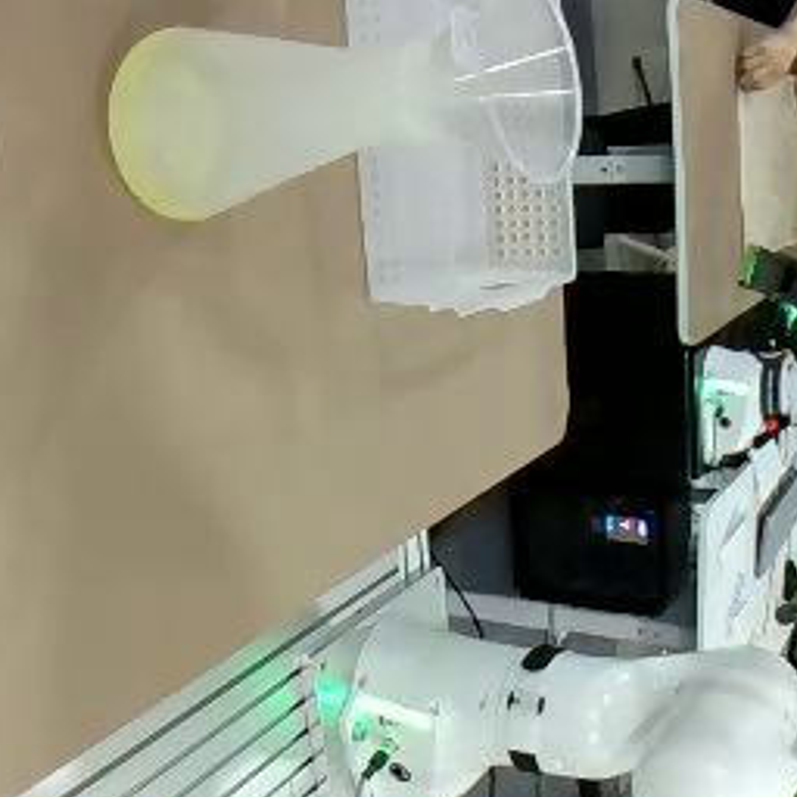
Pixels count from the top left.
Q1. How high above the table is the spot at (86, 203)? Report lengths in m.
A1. It's 0.000 metres up.

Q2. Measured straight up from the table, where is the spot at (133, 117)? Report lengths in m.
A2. It's 0.016 metres up.

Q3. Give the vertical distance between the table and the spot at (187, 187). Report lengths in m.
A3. It's 0.032 metres up.

